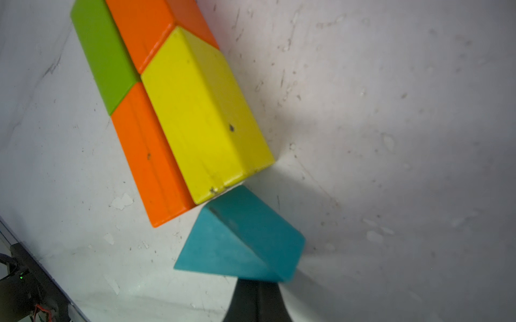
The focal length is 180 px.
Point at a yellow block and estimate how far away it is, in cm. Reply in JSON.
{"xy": [221, 151], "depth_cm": 6.6}
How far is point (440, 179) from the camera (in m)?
0.063
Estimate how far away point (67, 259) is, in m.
0.228
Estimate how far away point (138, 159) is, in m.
0.088
